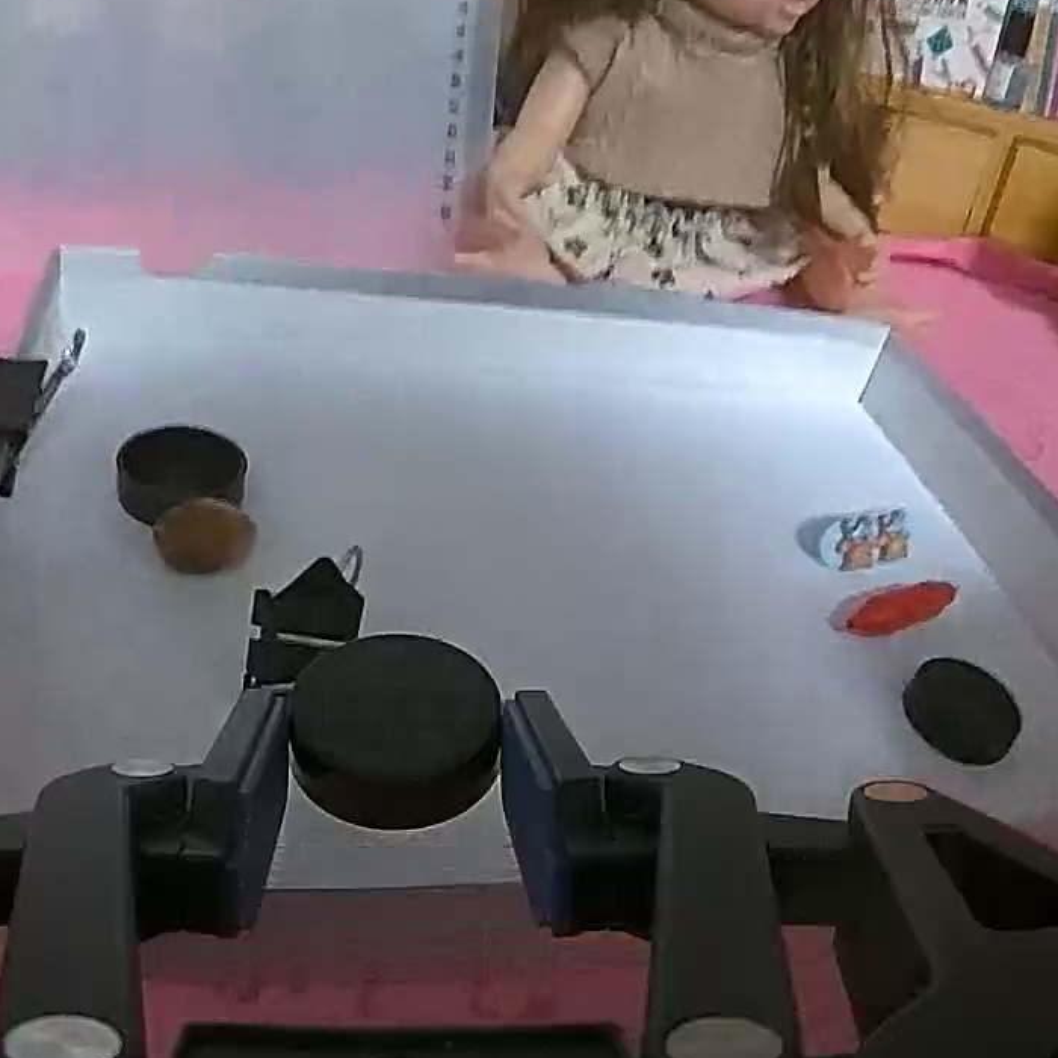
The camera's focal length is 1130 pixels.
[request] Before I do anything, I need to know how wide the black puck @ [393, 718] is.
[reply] 24 millimeters.
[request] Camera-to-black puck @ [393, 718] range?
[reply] 130 millimeters.
